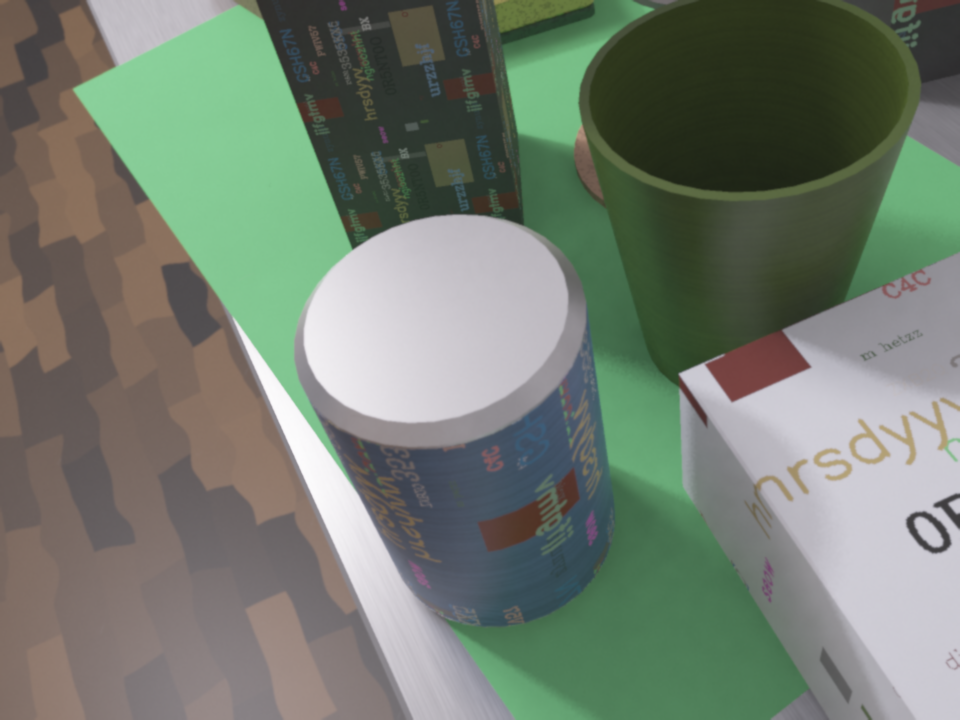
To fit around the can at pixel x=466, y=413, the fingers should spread 7 centimetres.
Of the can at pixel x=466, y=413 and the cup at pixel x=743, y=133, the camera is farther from the cup.
